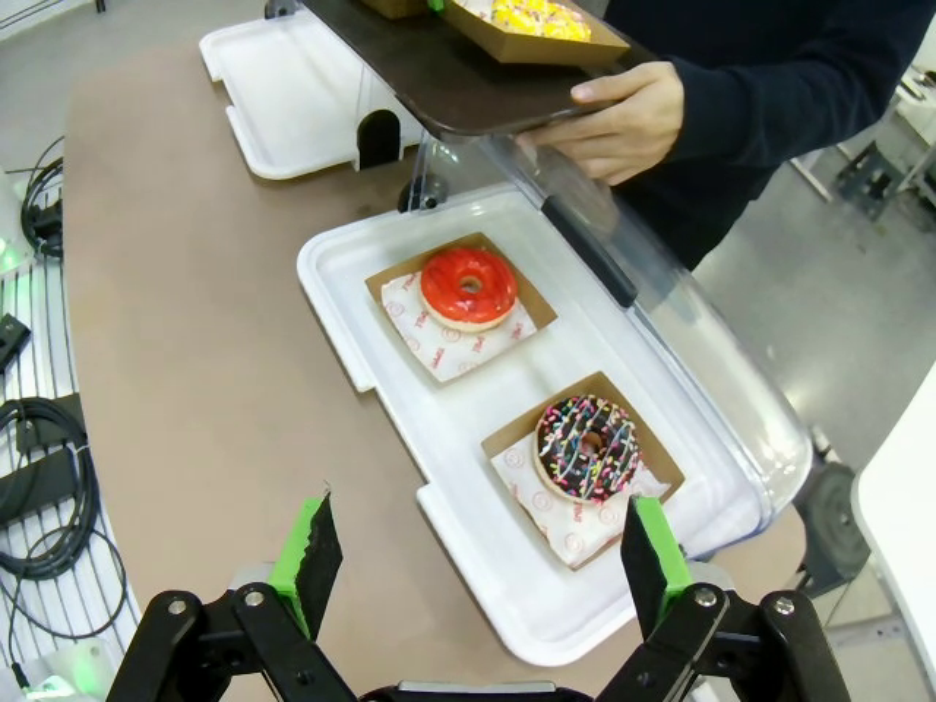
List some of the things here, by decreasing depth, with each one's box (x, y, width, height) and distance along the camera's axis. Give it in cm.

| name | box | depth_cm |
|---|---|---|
| white plastic tray | [199, 9, 224, 171] | 67.1 |
| coiled black cable | [20, 136, 44, 123] | 63.9 |
| brown cardboard food tray | [366, 233, 191, 99] | 50.6 |
| red glazed donut | [420, 247, 98, 85] | 50.4 |
| brown cardboard food tray | [481, 371, 203, 198] | 45.0 |
| coiled black cable | [0, 398, 129, 269] | 44.9 |
| chocolate donut with sprinkles | [534, 395, 107, 108] | 43.1 |
| brown cardboard food tray | [442, 0, 187, 66] | 39.2 |
| white plastic tray | [297, 187, 462, 478] | 38.5 |

